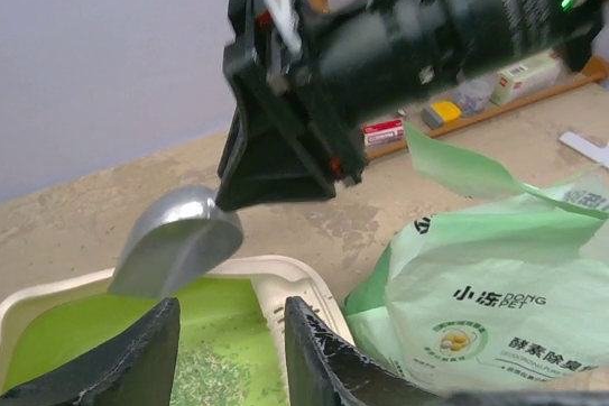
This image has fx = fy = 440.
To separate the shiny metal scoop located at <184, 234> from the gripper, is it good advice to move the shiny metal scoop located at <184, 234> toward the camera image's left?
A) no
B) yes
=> B
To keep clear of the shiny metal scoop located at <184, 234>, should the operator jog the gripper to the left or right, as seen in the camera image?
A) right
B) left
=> A
